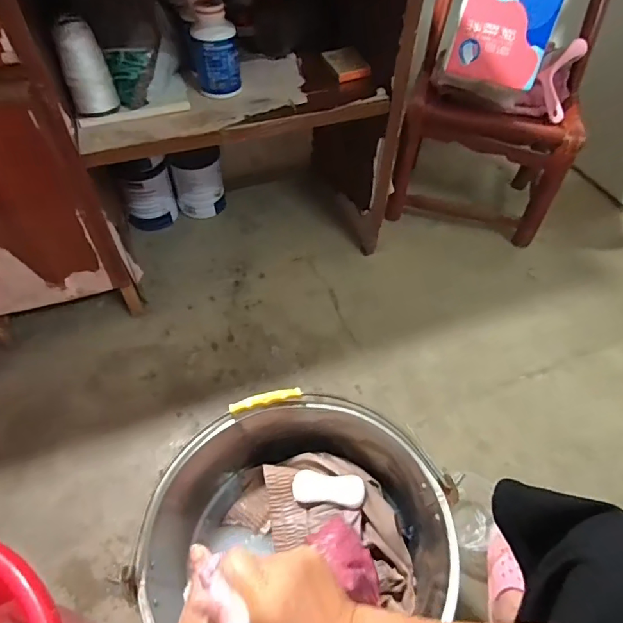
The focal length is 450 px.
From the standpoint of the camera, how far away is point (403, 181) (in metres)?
1.146

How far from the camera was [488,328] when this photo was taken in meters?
1.022

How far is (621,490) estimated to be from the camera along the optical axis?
815mm

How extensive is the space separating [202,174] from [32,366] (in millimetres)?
589

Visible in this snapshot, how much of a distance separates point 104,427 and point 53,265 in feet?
1.053

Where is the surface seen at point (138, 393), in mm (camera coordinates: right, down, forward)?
(-349, 165, 920)

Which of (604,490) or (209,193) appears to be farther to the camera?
(209,193)

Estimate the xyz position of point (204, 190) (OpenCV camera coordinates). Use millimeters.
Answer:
(-275, -311, 1175)

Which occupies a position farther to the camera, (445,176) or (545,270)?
(445,176)

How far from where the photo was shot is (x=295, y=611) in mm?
299

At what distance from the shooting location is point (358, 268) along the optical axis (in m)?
1.113

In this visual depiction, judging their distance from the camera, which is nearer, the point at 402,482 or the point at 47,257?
the point at 402,482

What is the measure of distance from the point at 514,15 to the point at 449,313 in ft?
1.965

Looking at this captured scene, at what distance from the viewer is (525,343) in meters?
0.976

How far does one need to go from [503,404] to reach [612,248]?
22.27 inches

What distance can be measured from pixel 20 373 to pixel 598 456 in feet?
3.799

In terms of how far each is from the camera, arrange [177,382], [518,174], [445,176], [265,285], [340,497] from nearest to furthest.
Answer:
1. [340,497]
2. [177,382]
3. [265,285]
4. [518,174]
5. [445,176]

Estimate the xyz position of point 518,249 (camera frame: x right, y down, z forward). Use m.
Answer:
(0.524, -0.158, 1.149)

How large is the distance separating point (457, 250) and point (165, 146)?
721 millimetres

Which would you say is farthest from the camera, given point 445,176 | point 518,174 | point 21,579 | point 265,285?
point 445,176

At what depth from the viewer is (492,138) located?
0.998m

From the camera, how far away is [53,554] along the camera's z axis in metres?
0.740

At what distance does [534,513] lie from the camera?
50.3 centimetres
